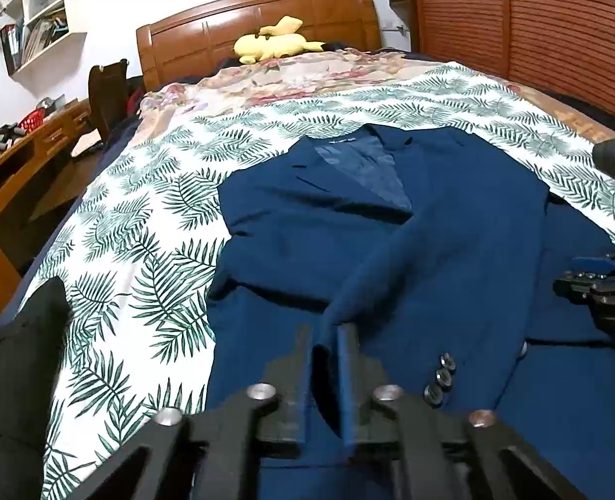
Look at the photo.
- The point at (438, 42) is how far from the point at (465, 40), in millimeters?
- 219 mm
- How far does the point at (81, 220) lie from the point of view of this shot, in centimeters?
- 49.4 cm
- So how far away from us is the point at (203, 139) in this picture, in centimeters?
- 65.1 cm
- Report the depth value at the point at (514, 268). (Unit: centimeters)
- 24.3 cm
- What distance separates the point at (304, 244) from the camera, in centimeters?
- 30.3 cm
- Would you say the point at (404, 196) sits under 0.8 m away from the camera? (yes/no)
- yes
